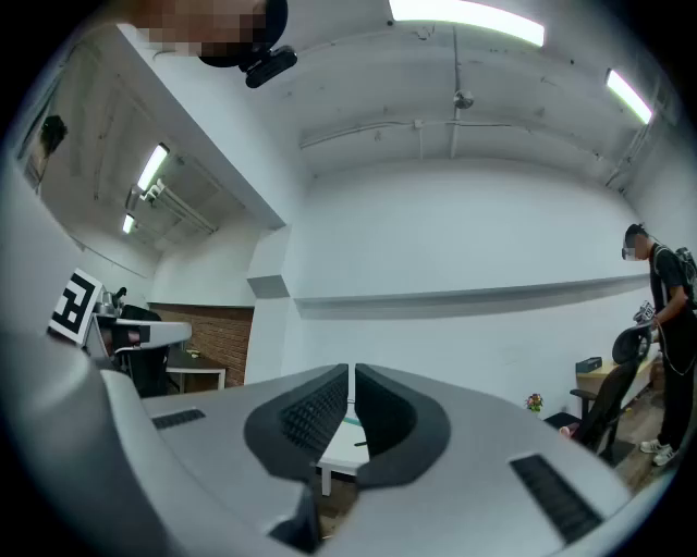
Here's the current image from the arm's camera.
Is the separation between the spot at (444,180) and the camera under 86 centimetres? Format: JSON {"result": false}
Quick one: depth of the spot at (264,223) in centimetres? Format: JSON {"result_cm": 144}
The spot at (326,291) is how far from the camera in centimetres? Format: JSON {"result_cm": 128}
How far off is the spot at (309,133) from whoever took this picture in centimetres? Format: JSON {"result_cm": 160}
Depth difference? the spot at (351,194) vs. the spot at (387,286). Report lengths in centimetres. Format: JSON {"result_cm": 49}
